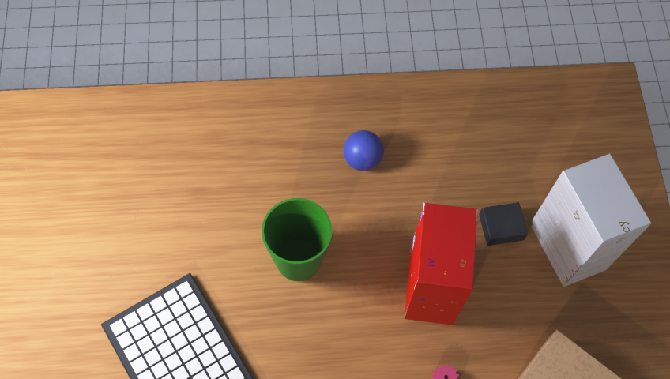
The segment joining the block at (x=502, y=223) and the box at (x=589, y=219) has a length of 16.5 centimetres.
Measured from the camera, point (x=203, y=334) is 106.9 centimetres away.
In camera coordinates, the cup at (x=297, y=237) has a depth of 112.9 centimetres.
The box at (x=589, y=219) has a depth from the camera of 97.8 centimetres.
Measured point to point, point (x=408, y=249) and point (x=539, y=185) are 21.1 centimetres apart.
Between point (x=121, y=39) and the block at (x=502, y=223), the one lying at greater depth is point (x=121, y=39).
The camera is separated from point (x=238, y=281) by 111.3 centimetres.
Point (x=539, y=185) is at a depth of 118.0 centimetres.
